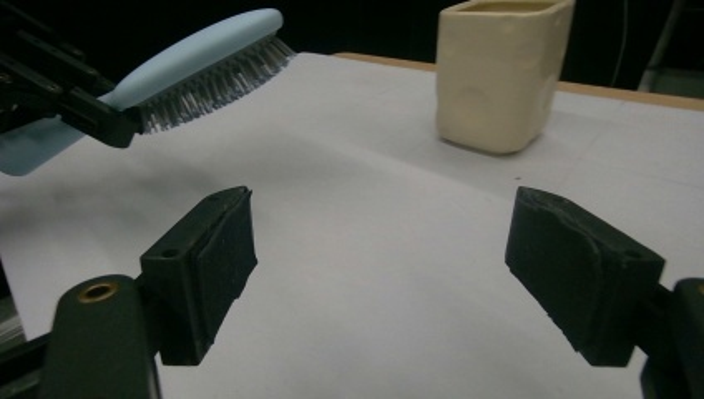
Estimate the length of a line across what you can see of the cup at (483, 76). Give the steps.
Physical span: about 9.2 cm
Edge pixels: (437, 76), (558, 76)
Span in the image = 558 - 437 = 121 px
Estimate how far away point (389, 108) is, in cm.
40.8
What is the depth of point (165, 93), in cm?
22.2
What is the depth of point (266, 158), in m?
0.33
